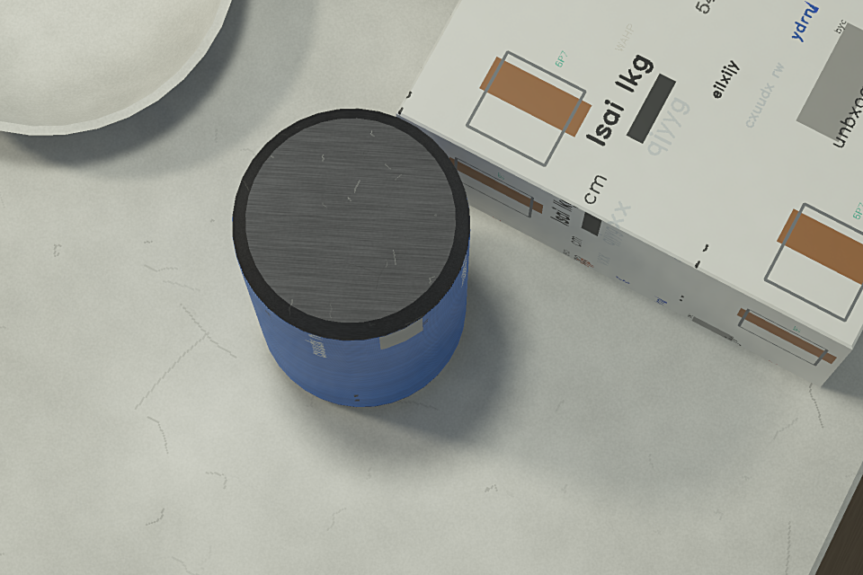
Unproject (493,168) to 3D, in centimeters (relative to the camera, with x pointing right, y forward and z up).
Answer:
(1.9, 77.5, 3.6)

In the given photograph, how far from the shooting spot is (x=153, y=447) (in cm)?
82.0

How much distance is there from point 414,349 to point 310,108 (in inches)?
5.03

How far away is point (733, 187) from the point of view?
2.519 feet

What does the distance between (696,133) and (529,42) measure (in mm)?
57

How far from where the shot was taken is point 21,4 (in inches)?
33.31

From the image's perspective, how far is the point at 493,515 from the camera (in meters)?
0.815

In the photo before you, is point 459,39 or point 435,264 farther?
point 459,39

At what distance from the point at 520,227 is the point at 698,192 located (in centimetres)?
8.0

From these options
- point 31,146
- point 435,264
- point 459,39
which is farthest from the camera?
point 31,146

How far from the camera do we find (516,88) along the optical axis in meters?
0.774

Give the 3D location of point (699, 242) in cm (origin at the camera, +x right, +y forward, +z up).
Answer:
(8.0, 76.4, 1.3)

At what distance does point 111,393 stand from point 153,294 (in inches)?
1.38

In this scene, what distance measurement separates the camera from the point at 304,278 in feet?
2.316

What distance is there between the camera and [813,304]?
0.760 m

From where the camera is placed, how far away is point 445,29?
2.554 feet

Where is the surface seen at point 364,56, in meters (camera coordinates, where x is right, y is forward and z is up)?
(-0.022, 0.846, 0.076)

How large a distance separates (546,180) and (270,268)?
0.103m

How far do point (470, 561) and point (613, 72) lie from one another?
0.161 m

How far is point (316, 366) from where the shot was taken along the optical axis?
75.7 cm

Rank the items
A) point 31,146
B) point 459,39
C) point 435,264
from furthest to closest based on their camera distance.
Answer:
point 31,146 → point 459,39 → point 435,264

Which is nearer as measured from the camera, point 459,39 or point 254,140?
point 459,39
